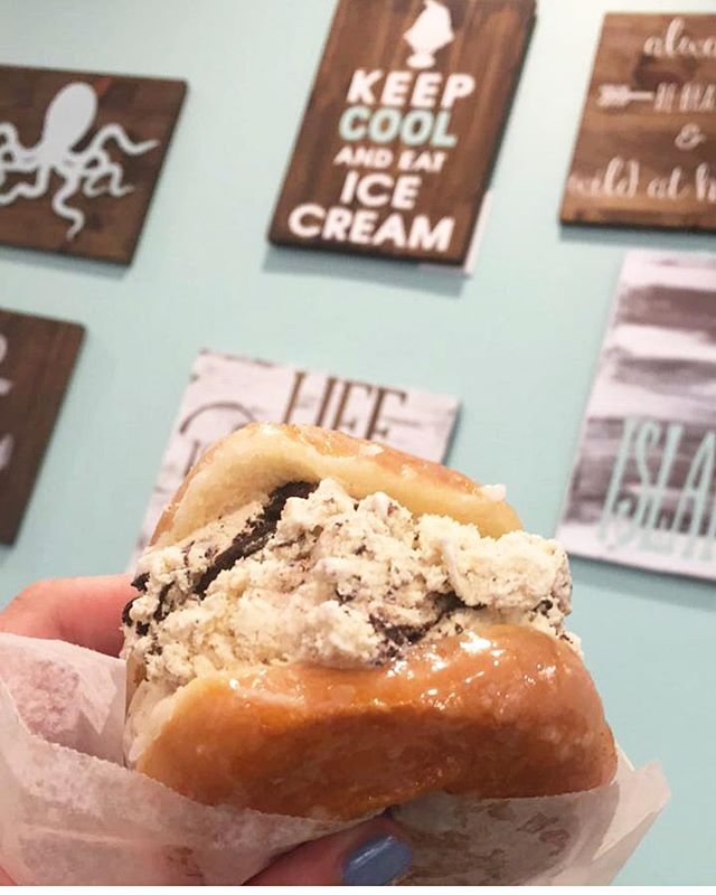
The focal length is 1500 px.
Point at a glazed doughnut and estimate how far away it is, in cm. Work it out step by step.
Pixel: (351, 636)
Opposite edges: (137, 585), (596, 693)
Size in pixels = √((596 - 137)² + (693 - 585)²) = 472 px
True size ≈ 9.5 cm
Distance = focal length × true size / size in pixels = 1500 × 9.5 / 472 = 30.2 cm
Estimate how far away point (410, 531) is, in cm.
31.5
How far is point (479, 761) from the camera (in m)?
0.294
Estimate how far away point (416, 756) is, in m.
0.289
